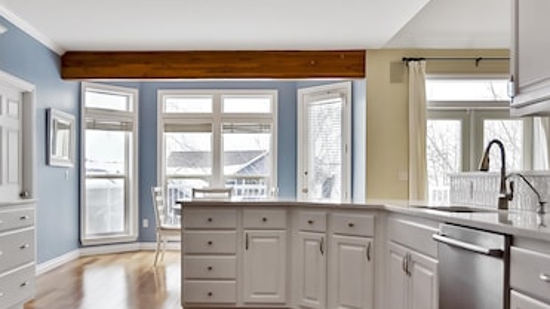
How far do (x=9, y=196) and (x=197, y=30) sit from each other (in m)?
2.40

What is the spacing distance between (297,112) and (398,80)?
1.58 meters

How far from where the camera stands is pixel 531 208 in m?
2.63

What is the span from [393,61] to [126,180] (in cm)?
377

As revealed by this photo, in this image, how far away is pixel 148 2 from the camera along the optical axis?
4236mm

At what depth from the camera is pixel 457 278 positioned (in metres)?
2.15

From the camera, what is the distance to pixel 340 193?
21.2ft

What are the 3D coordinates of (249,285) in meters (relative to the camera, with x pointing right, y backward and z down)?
(-0.19, -3.65, 0.94)

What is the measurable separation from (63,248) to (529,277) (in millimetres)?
5228

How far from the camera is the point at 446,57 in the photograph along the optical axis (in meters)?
6.03

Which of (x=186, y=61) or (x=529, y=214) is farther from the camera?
(x=186, y=61)

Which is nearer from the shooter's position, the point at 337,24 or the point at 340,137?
the point at 337,24

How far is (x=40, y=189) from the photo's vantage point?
512 cm

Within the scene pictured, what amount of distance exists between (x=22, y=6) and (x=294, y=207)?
2.90 meters

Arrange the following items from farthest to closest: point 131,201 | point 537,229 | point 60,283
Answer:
point 131,201
point 60,283
point 537,229

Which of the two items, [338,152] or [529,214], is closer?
[529,214]

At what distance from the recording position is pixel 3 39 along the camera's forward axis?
4329mm

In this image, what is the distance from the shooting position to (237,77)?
5816 millimetres

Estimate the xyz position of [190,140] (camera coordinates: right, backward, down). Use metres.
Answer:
(-1.20, -7.15, -0.20)

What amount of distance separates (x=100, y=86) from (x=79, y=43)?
114 centimetres

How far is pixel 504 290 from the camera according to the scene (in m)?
1.80

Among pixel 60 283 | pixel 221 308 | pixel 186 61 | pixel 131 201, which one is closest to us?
pixel 221 308

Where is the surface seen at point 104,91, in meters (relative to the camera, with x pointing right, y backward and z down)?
(-2.25, -6.61, -0.83)
